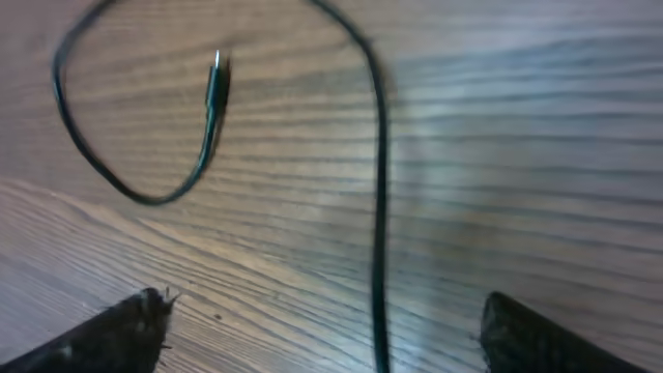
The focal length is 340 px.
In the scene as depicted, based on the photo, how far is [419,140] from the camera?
0.494 ft

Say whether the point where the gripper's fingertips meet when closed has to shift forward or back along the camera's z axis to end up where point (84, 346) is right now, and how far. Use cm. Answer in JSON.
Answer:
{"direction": "back", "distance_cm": 3.2}

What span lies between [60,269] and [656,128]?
0.379m

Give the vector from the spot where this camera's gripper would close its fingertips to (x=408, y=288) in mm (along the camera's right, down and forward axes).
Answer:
(38, 14, 64)

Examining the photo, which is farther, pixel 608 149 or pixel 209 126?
pixel 209 126

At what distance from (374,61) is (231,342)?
0.182 metres

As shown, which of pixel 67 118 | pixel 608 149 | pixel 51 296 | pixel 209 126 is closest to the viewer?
pixel 608 149

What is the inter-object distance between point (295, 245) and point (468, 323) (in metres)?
0.091

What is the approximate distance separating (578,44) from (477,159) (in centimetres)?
5.5

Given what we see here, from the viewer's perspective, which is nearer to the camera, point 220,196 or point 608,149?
point 608,149

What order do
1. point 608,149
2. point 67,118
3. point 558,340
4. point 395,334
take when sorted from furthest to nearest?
point 67,118
point 395,334
point 608,149
point 558,340

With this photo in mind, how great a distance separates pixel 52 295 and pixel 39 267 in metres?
0.026

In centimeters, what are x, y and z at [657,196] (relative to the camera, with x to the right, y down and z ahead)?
(11.8, 0.4, 12.0)

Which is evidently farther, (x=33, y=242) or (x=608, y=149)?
(x=33, y=242)

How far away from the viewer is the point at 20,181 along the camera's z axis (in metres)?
0.282

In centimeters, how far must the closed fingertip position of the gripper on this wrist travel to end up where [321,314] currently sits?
9.1

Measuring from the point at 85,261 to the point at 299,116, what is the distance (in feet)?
0.704

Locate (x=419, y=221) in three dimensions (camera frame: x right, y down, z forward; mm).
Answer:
(41, 17, 154)

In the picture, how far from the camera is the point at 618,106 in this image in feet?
0.399

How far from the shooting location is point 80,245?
0.845ft

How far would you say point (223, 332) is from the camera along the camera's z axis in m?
0.208

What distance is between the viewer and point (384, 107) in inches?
6.11

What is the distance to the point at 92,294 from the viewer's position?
0.846 feet

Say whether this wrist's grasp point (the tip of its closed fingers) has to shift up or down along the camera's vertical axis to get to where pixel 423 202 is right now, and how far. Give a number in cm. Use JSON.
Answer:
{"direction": "up", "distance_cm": 2.7}

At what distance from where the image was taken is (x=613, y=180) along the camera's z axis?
0.124 m

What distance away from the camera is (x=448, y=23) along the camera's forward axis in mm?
141

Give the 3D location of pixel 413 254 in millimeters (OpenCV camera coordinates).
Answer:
(40, 32, 157)
